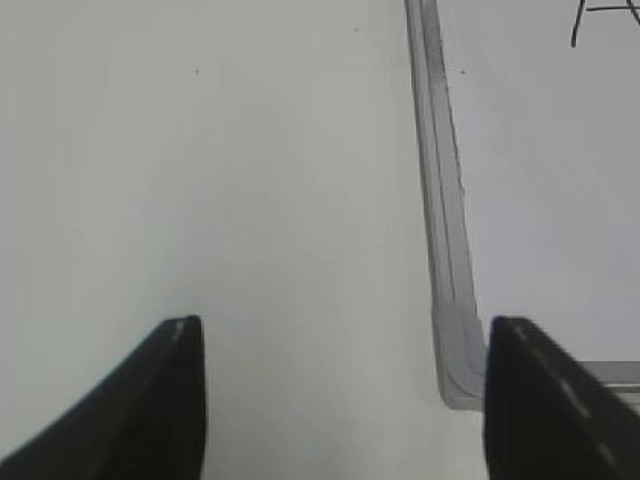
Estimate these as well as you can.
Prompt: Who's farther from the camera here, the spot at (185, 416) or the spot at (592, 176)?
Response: spot at (592, 176)

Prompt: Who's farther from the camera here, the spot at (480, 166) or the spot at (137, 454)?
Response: spot at (480, 166)

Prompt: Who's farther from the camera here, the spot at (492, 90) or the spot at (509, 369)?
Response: spot at (492, 90)

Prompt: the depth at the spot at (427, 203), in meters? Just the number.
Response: 0.420

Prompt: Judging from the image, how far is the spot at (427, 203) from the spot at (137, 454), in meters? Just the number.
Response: 0.344

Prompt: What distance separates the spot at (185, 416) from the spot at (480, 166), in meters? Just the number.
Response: 0.347

